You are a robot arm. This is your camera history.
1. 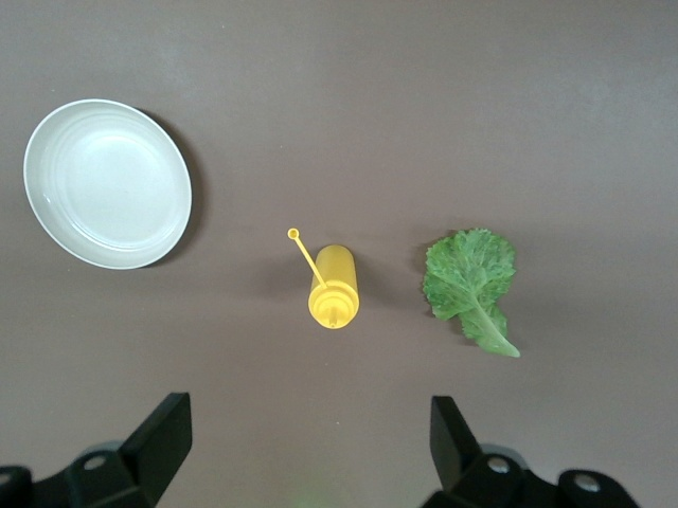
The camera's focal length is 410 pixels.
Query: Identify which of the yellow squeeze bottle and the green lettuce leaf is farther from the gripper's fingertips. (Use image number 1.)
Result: green lettuce leaf
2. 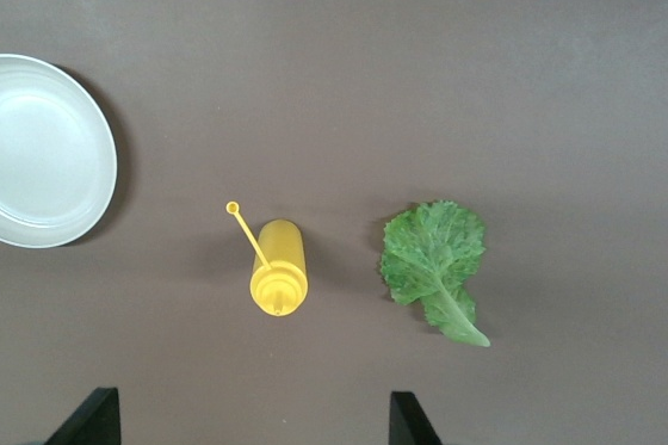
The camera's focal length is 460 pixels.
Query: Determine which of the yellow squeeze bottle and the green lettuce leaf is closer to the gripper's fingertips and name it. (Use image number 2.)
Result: yellow squeeze bottle
